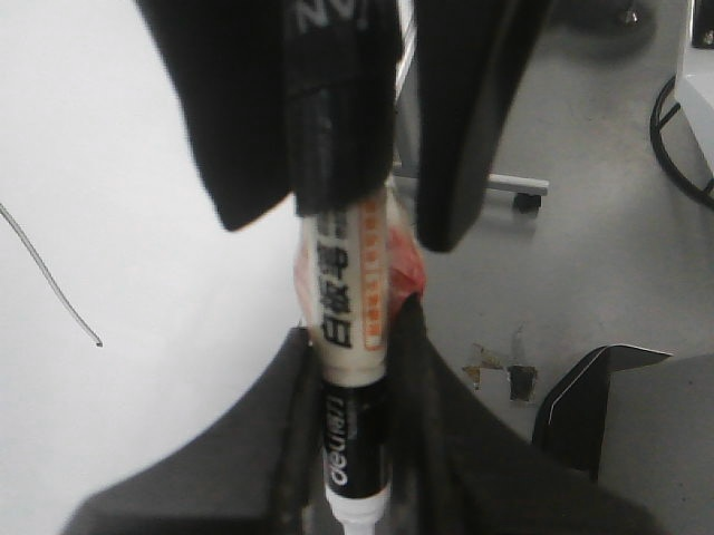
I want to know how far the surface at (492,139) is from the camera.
Approximately 0.086 meters.
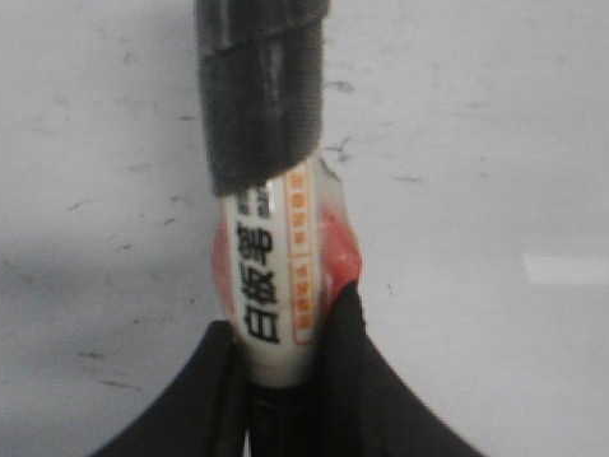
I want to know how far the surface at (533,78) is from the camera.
Approximately 0.148 meters.
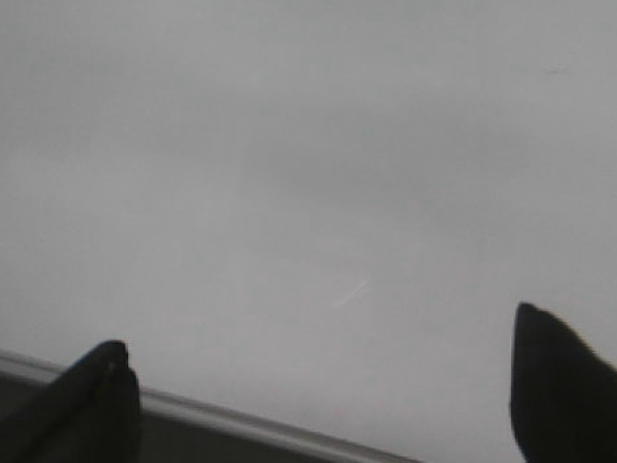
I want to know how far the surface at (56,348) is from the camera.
Approximately 0.454 meters.
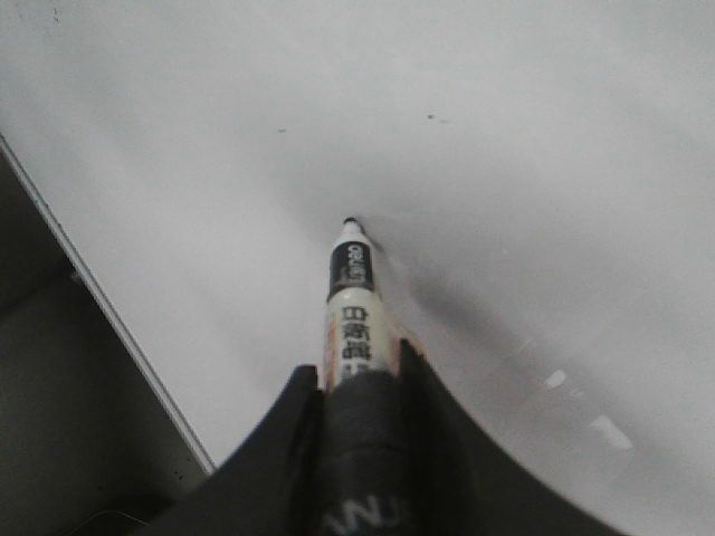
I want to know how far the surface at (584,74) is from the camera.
Approximately 0.132 meters.
